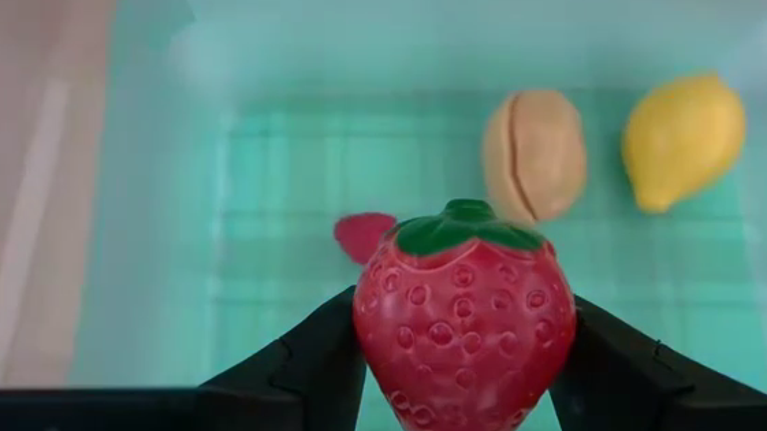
Give your best guess for how wide the brown nut located at (535,158) is. No need to be exact. 39 mm
For a two-finger grasp, how wide is the red strawberry located at (464,308)? No need to be exact. 36 mm
Where along the depth axis is the red strawberry located at (464,308), counting from the camera? No need to be exact. 68 mm
Camera distance of the yellow lemon located at (687,122)? No need to be exact. 164 mm
